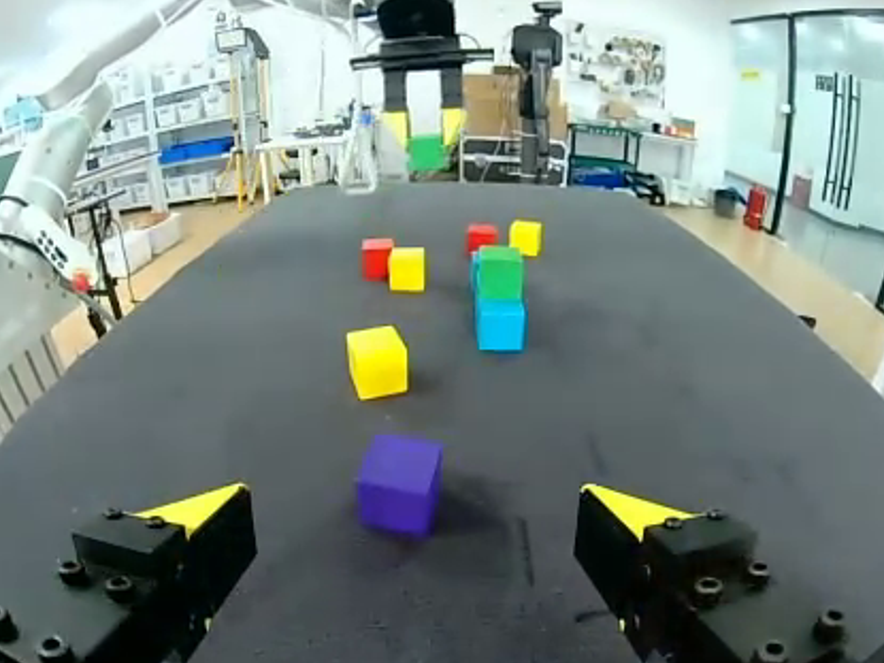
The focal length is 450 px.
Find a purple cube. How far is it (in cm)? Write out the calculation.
Pixel: (401, 472)
Opposite edges: (359, 477), (437, 491)
Size in the image = sqrt((437 - 359)**2 + (491 - 477)**2) = 79 px
Real size ~ 3.1 cm
Distance from the camera = focal length * real size / size in the image = 450 * 3.1 / 79 = 17.7 cm
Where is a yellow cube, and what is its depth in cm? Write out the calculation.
Pixel: (378, 354)
Opposite edges: (372, 328), (384, 395)
Size in the image = sqrt((384 - 372)**2 + (395 - 328)**2) = 68 px
Real size ~ 4.1 cm
Distance from the camera = focal length * real size / size in the image = 450 * 4.1 / 68 = 27.1 cm
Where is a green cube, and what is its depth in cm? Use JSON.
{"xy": [499, 265], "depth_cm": 30.0}
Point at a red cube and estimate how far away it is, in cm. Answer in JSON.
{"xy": [378, 252], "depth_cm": 41.4}
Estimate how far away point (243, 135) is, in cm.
387.5
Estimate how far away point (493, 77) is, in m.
3.80
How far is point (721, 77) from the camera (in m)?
3.65
